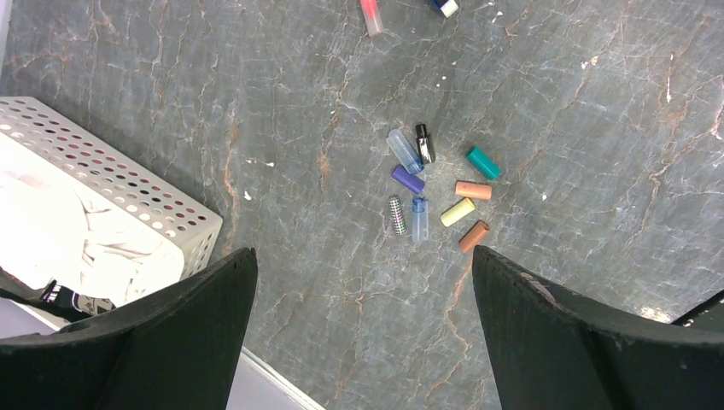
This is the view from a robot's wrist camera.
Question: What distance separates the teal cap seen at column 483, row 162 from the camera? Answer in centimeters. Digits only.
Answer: 30.9

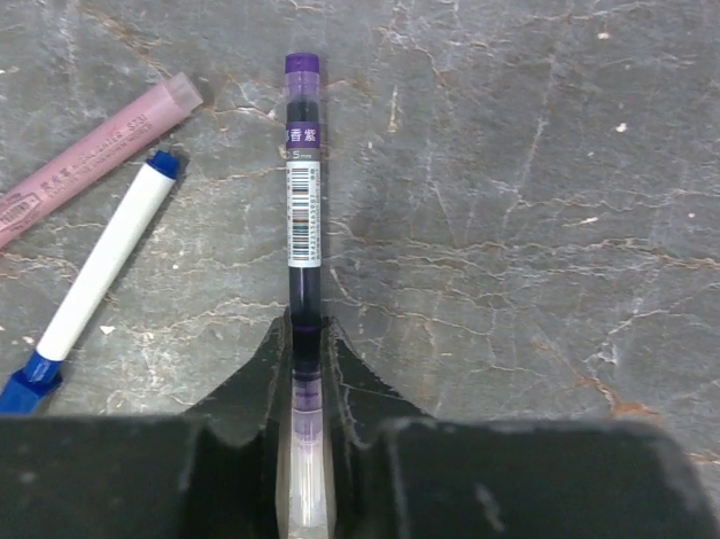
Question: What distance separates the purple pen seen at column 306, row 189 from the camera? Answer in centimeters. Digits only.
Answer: 13.7

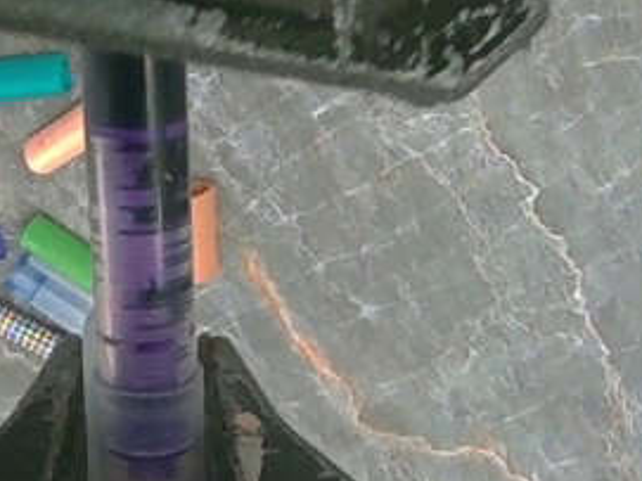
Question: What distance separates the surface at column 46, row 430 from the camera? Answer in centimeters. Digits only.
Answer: 10.2

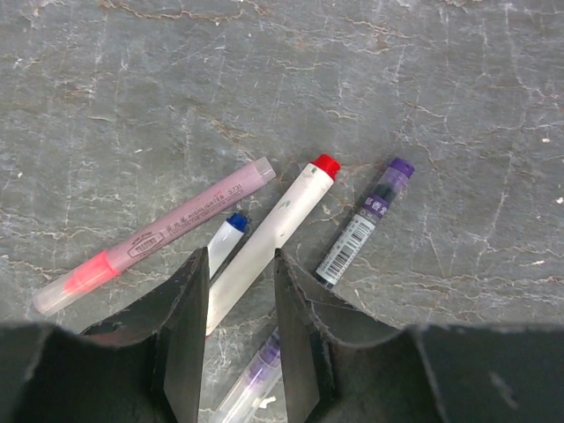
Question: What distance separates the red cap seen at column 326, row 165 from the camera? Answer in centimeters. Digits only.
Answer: 15.8

